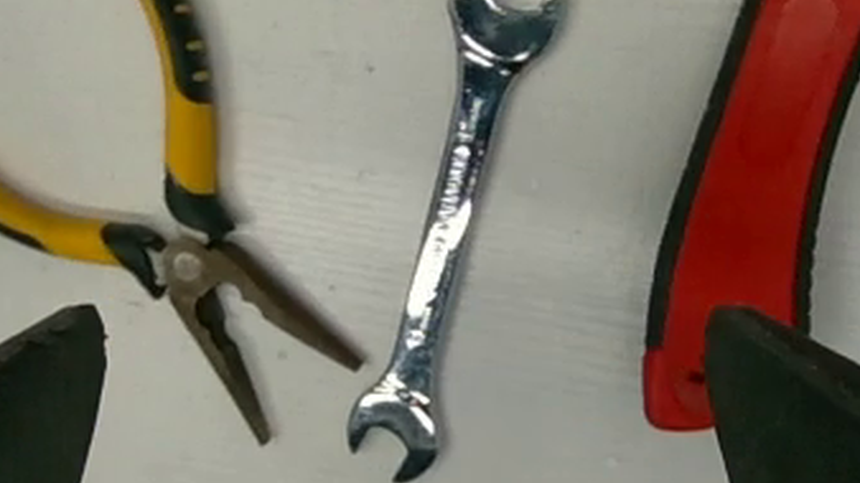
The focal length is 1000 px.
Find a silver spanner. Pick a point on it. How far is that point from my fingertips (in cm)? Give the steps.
Where the fingertips would meet: pixel (398, 337), depth: about 14.9 cm
Silver spanner: pixel (497, 39), depth: about 27.0 cm
Ahead = object depth - fingertip depth = 27.0 - 14.9 = 12.1 cm
Right of the fingertips: about 2.5 cm
Down from the fingertips: about -6.1 cm
Total distance = sqrt(ahead^2 + right^2 + down^2) = sqrt(12.1^2 + 2.5^2 + (-6.1)^2) = 13.8 cm
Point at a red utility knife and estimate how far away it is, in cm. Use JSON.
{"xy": [736, 247], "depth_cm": 24.1}
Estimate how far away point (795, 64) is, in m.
0.233
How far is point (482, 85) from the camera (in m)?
0.273
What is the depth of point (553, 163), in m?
0.272
